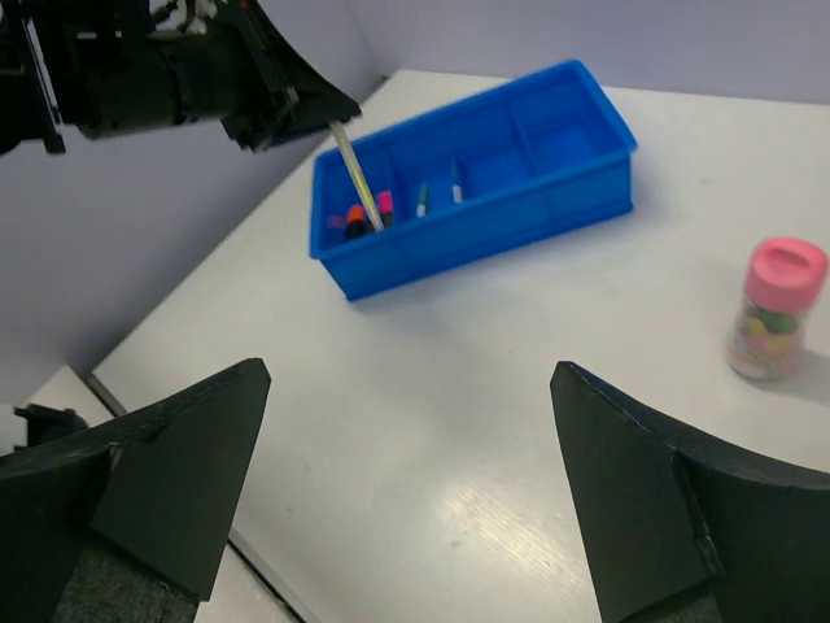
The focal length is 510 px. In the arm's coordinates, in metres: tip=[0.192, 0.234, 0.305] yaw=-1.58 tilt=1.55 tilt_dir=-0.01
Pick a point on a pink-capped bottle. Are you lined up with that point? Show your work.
Pink-capped bottle: pixel (787, 266)
Spot straight below the gripper: (561, 577)
Gap right in the picture ~ 0.181 m
Gap up in the picture ~ 0.137 m
Picture right, in the arm's axes = (cos(yaw), sin(yaw)) = (cos(-1.58), sin(-1.58)) = (-0.009, -1.000)
Picture up, in the arm's axes = (-sin(yaw), cos(yaw)) = (1.000, -0.009)
Move = gap right * picture right + gap up * picture up = 0.181 * (-0.009, -1.000) + 0.137 * (1.000, -0.009) = (0.135, -0.182) m
New position = tip + move = (0.192, 0.234) + (0.135, -0.182) = (0.327, 0.052) m
Distance to move = sqrt(0.135**2 + (-0.182)**2) = 0.227 m
Lined up (within 0.02 m)? 0.227 >= 0.02, so no
